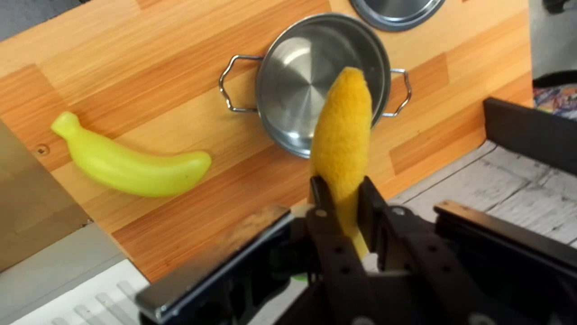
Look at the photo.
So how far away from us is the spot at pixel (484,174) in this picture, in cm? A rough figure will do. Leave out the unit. 31
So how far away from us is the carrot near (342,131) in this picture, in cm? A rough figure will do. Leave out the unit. 16
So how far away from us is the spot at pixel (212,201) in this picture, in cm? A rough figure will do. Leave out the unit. 27
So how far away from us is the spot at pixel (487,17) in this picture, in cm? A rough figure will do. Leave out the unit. 28
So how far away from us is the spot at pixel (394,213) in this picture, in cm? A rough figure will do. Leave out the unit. 13
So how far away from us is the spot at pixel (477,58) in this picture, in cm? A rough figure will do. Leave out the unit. 29
